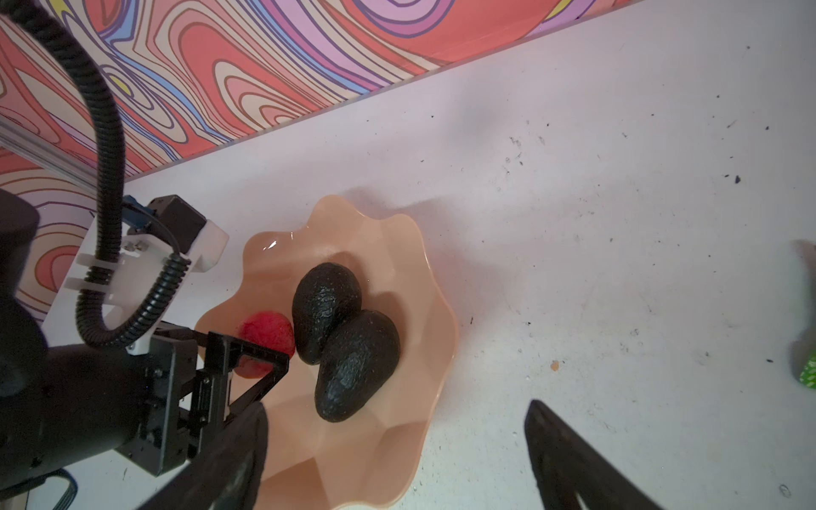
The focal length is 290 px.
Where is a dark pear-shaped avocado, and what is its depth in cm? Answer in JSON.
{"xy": [361, 355], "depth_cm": 22.3}
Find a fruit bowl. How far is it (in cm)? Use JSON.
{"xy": [352, 461], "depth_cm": 21.9}
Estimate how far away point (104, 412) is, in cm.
14.7
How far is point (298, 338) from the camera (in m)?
0.263
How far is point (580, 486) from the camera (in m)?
0.067
